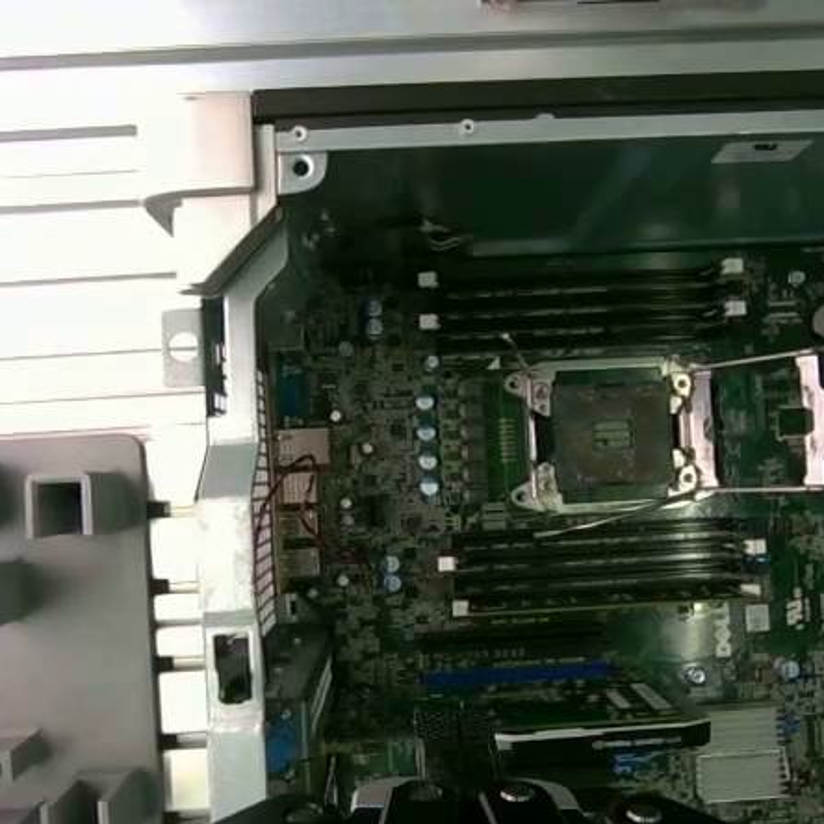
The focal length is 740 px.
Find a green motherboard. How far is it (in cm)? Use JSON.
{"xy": [730, 604], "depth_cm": 36.4}
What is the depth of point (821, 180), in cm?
28.6
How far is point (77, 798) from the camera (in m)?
0.35
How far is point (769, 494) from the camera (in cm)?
36.5
